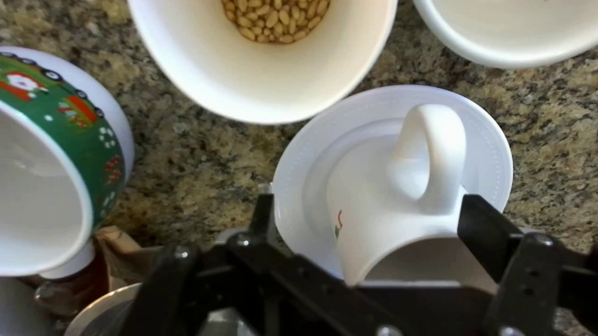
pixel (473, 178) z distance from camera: 26.8 cm.
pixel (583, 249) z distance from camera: 32.2 cm.
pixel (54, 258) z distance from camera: 19.8 cm.
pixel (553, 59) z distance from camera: 16.7 cm.
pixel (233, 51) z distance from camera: 17.3 cm.
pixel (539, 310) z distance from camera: 7.9 cm.
